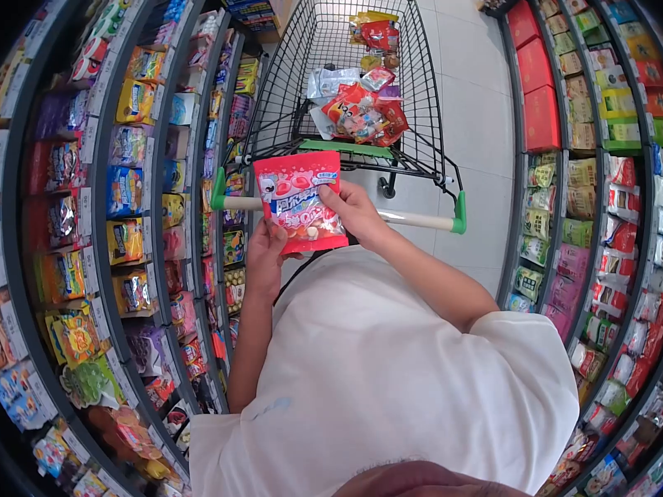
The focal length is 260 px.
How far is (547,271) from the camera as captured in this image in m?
0.976

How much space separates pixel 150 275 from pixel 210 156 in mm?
546

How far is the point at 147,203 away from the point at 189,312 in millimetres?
453

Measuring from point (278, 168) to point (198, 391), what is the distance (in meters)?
1.060

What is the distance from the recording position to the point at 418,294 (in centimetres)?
36.0

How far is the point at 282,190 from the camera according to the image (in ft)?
1.117

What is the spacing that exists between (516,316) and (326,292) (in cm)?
27.8

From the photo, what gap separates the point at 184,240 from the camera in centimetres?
78.7

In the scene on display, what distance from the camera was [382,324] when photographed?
0.937ft

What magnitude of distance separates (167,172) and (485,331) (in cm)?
90.9

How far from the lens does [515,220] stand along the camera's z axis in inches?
47.35

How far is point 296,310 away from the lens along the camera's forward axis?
354 mm

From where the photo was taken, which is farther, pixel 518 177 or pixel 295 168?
pixel 518 177

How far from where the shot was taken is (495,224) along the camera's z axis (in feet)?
4.170

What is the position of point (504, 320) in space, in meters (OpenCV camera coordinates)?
(0.229, 0.094, 0.271)

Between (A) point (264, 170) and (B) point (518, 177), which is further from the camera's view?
(B) point (518, 177)

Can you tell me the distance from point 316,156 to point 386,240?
0.507ft

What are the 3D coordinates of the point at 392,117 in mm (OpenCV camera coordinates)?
(207, -457, 786)

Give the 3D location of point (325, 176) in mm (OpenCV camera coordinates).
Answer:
(-8, -98, 339)

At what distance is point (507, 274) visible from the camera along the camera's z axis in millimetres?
1269
